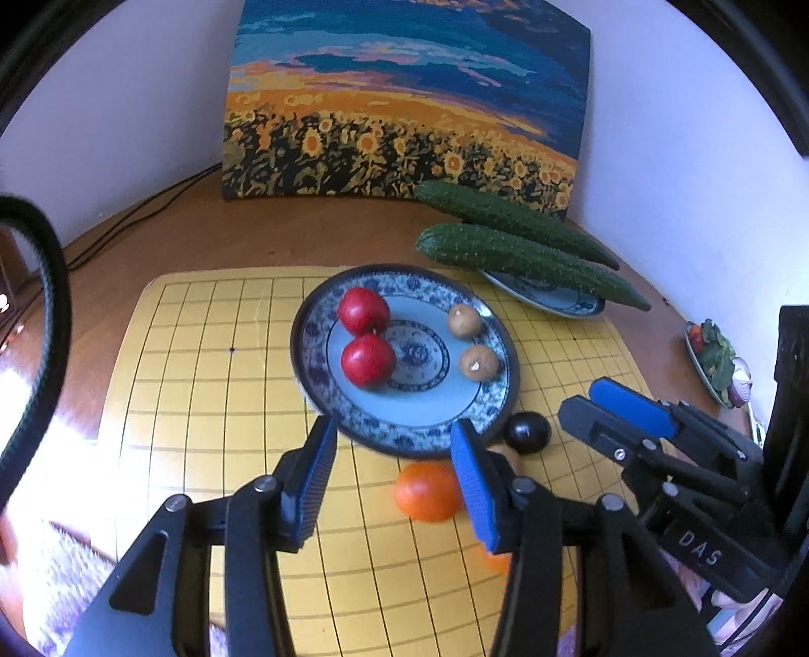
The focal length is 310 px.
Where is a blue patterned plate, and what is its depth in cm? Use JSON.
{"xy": [405, 430], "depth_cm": 16.6}
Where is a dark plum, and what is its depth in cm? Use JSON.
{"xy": [529, 432], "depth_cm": 15.6}
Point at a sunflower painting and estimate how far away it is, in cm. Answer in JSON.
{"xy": [405, 101], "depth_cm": 27.7}
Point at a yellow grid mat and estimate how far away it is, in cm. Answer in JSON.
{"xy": [192, 384], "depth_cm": 15.9}
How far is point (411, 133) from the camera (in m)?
0.302
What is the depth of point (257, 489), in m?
0.072
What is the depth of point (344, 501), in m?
0.141
